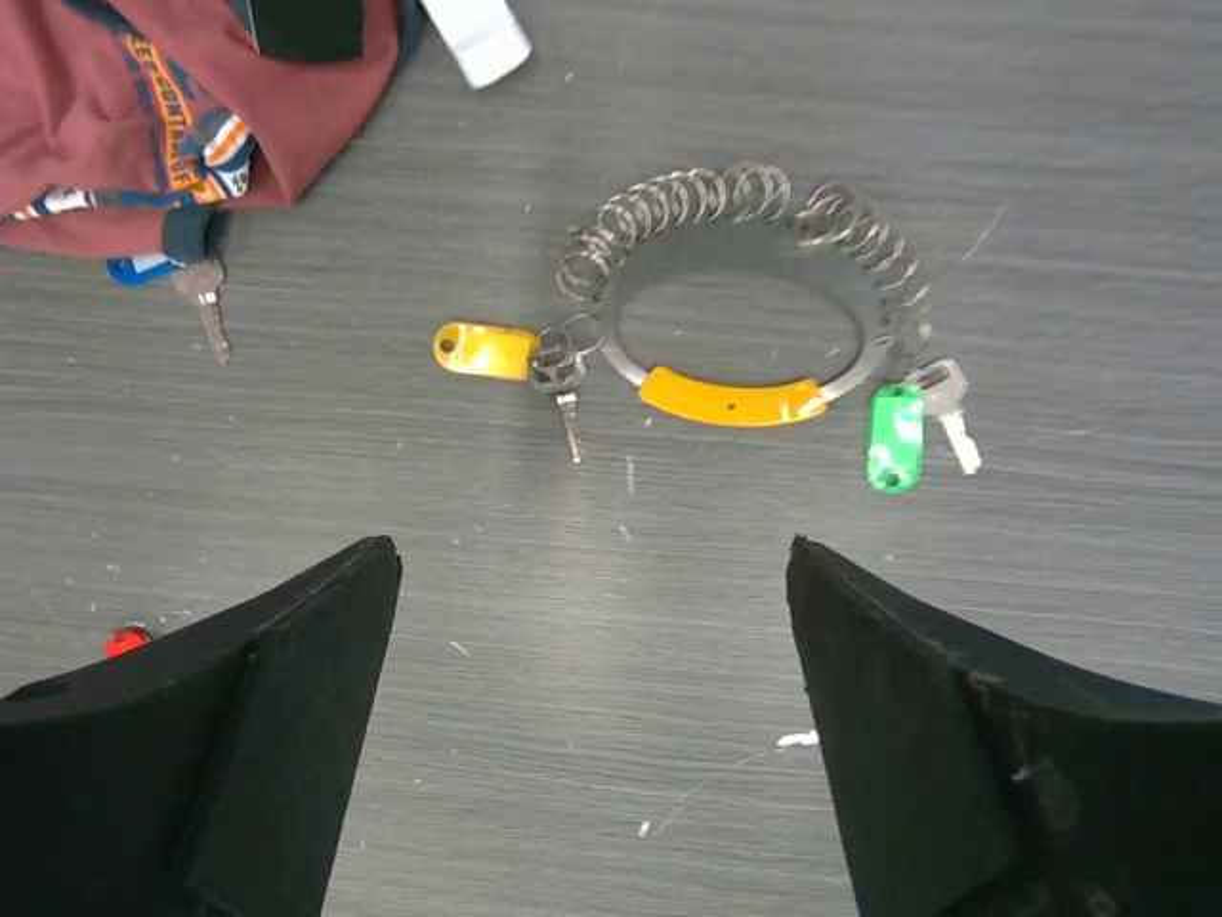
Input: The green-tagged key seen at (898, 409) — how wide is it in reality? A rough figure will do.
Output: 2 centimeters.
Input: Does the yellow tag seen at (468, 348) measure wider than 0.9 centimeters across?
Output: Yes.
Input: how long the green-tagged key seen at (898, 409) in real life
A rough figure will do.
Output: 5 centimeters.
Input: how long the yellow tag seen at (468, 348) in real life
A rough figure will do.
Output: 4 centimeters.
